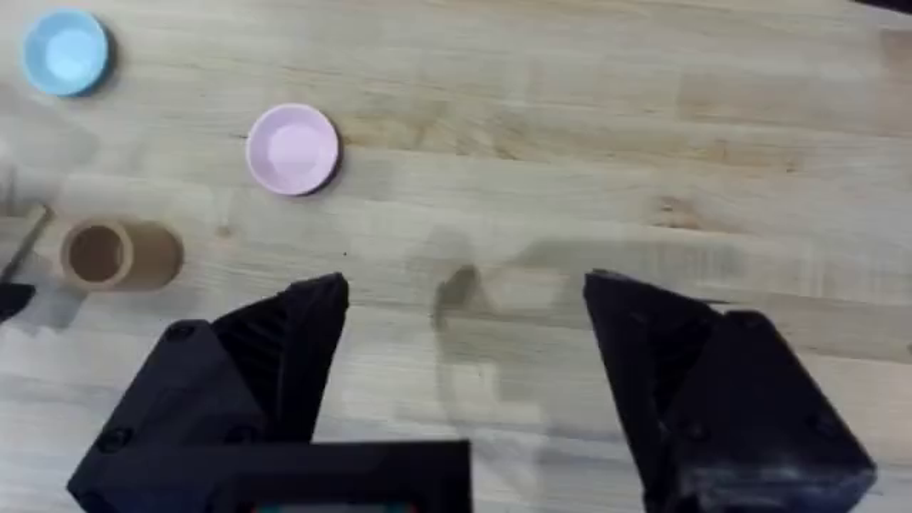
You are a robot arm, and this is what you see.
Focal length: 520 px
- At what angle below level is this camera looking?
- 85 degrees
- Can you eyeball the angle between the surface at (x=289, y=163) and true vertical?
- 88 degrees
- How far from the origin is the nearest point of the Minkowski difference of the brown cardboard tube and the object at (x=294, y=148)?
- 8.3 centimetres
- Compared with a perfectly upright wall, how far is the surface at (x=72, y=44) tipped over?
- 88 degrees
